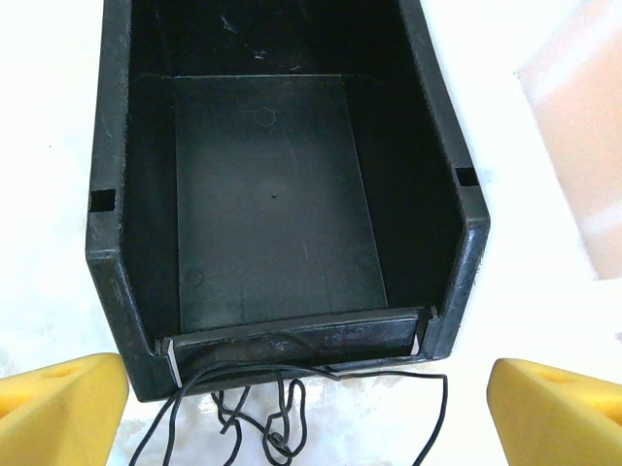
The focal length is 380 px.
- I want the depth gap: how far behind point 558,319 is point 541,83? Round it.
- ~3 centimetres
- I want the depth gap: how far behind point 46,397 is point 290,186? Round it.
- ~13 centimetres
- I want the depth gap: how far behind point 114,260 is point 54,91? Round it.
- ~10 centimetres
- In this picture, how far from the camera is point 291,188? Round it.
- ~20 centimetres
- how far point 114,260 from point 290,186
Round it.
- ~11 centimetres
